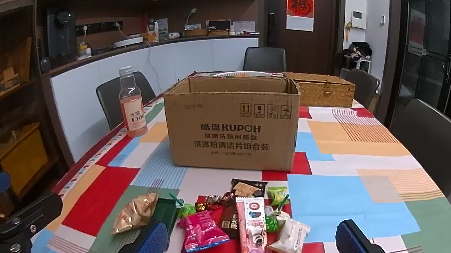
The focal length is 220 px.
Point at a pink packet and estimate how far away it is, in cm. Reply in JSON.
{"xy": [202, 232], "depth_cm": 25.8}
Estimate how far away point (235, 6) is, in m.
1.938
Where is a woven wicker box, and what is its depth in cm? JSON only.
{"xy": [319, 90], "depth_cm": 70.6}
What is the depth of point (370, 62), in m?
1.928
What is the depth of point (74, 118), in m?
0.839
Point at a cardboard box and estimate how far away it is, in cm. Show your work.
Position in the image: (239, 123)
Edge pixels: (166, 119), (298, 124)
Apparent size = sqrt((298 - 166)**2 + (124 - 119)**2) = 132 px
Actual size ~ 22.7 cm
Depth = focal length * actual size / apparent size = 220 * 22.7 / 132 = 37.8 cm
